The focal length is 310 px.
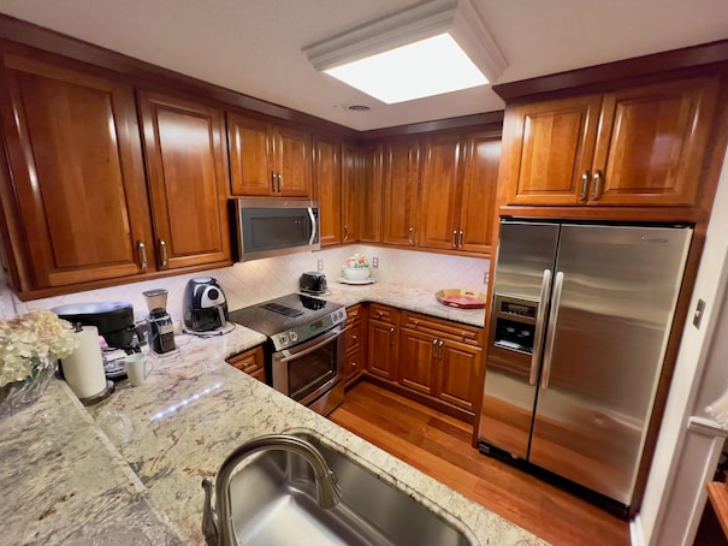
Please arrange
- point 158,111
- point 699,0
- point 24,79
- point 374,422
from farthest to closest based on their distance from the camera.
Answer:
point 374,422 > point 158,111 > point 24,79 > point 699,0

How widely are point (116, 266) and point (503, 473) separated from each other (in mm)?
2519

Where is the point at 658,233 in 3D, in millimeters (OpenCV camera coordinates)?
(1348, -180, 1441)

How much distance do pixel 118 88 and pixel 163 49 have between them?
29 centimetres

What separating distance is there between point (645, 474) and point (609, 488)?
0.66 feet

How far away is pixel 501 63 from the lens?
1.36m

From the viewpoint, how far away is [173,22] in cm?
108

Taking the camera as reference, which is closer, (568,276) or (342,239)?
(568,276)

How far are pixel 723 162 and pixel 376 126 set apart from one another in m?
2.01

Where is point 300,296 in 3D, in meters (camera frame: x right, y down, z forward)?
(-0.56, 0.20, 2.72)

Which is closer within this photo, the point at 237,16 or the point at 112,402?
the point at 237,16

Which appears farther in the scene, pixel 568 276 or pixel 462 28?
pixel 568 276

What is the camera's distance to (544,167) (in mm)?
1707

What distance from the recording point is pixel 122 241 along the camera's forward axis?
57.4 inches

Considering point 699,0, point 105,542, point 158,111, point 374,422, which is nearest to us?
point 105,542

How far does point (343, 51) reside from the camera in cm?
120

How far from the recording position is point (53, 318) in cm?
101

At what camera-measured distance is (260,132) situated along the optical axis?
1.98 m

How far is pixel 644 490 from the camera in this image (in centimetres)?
170

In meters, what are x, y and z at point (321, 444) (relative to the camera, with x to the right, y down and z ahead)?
(-0.14, 0.57, 1.03)

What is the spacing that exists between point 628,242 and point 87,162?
249cm

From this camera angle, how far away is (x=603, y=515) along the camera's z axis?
1774 millimetres

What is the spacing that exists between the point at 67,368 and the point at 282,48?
59.3 inches
